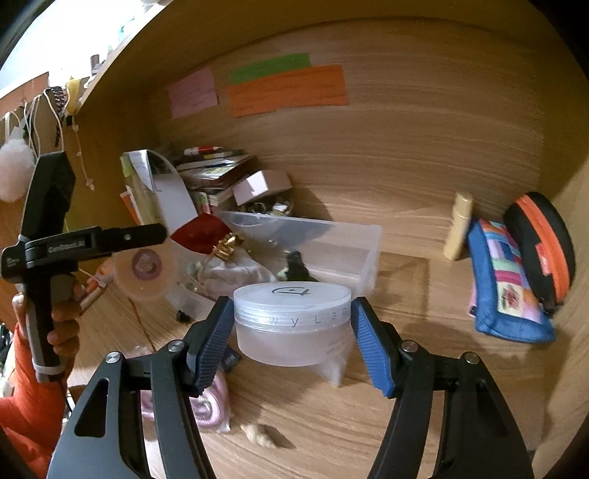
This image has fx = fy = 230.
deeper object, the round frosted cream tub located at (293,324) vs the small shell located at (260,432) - The small shell
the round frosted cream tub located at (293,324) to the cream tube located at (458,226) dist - 0.277 m
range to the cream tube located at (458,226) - 0.247 m
